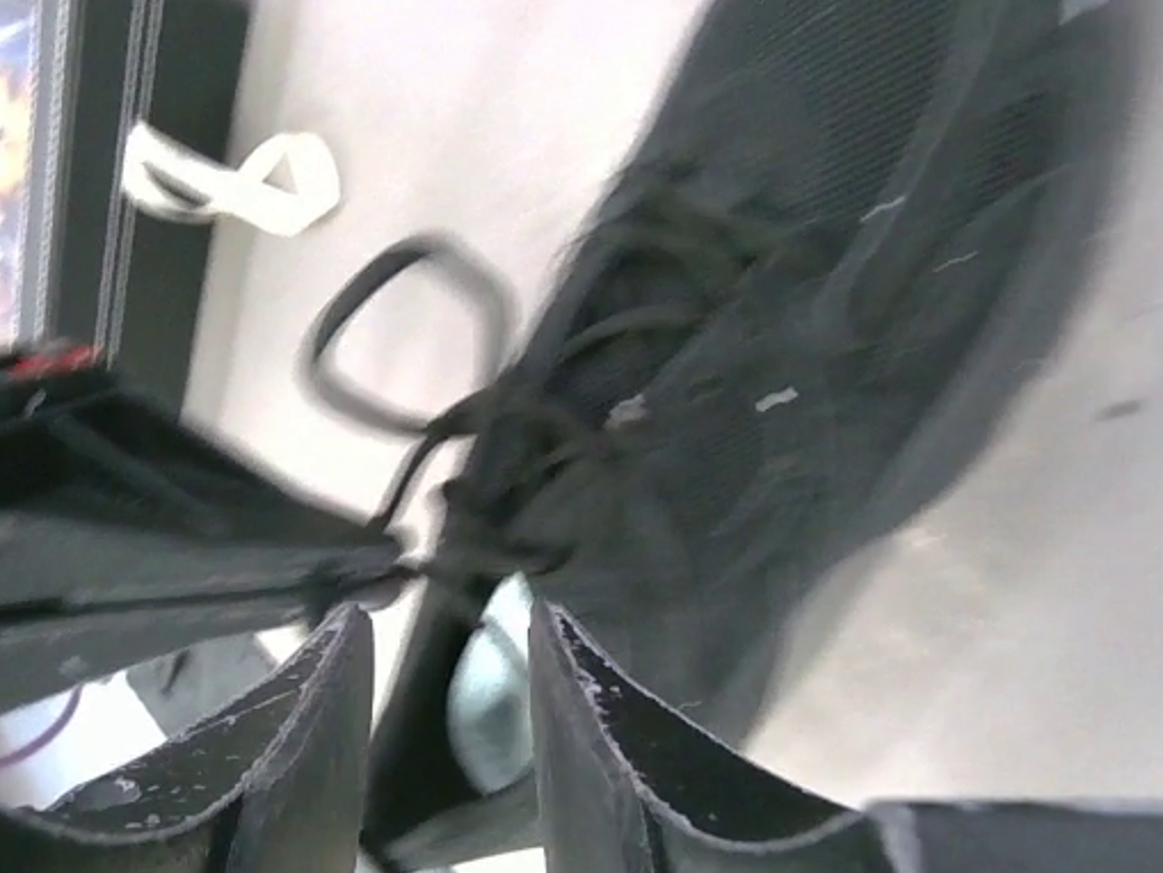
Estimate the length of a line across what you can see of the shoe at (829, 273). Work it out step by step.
Physical span: about 19.9 cm
Edge pixels: (418, 617), (1114, 36)
Span in pixels = sqrt((1114 - 418)^2 + (617 - 36)^2) = 907 px
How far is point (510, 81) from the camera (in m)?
0.304
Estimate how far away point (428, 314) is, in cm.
34.5
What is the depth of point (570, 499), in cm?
18.6
